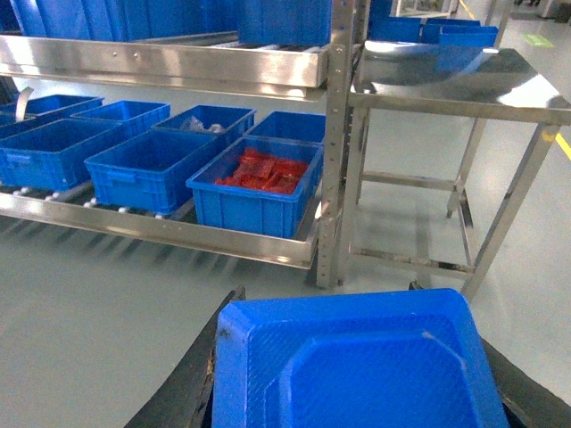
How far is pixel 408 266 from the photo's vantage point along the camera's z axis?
129.5 centimetres

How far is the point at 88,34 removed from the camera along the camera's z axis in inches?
36.27

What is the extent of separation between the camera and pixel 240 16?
1.207 m

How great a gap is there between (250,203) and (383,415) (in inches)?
41.36

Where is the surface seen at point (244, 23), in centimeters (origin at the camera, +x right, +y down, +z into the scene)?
(-16.9, -67.7, 121.9)

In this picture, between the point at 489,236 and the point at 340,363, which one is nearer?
the point at 340,363

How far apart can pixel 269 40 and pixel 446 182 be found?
1045mm

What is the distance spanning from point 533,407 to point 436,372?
18 mm

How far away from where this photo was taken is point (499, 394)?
0.063m

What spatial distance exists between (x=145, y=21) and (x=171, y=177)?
1.532ft

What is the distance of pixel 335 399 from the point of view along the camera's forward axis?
60mm

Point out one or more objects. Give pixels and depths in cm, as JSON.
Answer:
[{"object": "empty blue bin", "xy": [147, 174], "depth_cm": 118.1}, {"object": "bottom shelf", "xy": [179, 234], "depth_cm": 121.8}]

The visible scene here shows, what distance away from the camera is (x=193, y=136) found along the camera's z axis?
1.532m

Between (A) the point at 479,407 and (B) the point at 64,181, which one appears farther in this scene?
(B) the point at 64,181

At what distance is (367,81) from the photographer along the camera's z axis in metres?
1.040

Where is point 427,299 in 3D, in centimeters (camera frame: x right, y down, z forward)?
(2.6, 1.5, 6.9)

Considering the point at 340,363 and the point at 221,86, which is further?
the point at 221,86

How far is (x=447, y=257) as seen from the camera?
5.215 ft
